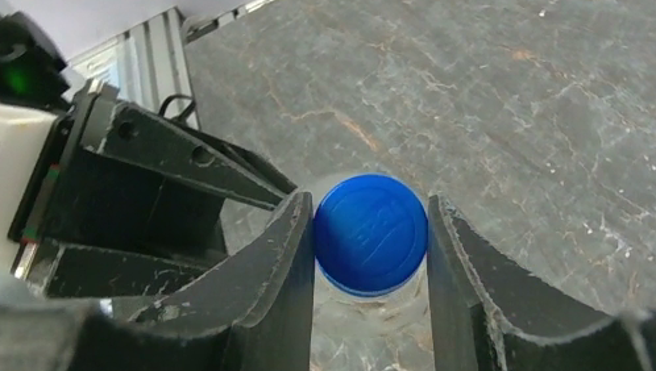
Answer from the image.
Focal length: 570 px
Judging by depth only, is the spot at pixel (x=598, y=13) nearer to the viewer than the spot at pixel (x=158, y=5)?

Yep.

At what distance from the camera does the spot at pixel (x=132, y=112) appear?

0.220 m.

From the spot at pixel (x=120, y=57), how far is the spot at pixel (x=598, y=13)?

0.585 m.

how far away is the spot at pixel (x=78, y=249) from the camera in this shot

0.216 m.

